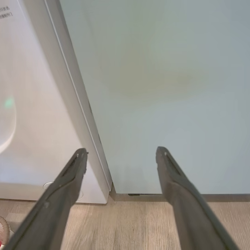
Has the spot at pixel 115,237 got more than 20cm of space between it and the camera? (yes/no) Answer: Yes
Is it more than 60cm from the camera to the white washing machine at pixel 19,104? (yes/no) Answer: No
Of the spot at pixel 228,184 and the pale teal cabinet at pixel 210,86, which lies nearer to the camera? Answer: pale teal cabinet at pixel 210,86
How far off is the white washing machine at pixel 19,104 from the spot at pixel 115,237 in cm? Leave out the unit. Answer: 39.4
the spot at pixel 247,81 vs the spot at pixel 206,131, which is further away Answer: spot at pixel 206,131
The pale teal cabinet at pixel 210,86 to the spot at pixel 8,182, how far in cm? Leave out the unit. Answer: 52.8
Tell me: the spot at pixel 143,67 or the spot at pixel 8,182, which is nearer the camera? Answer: spot at pixel 143,67
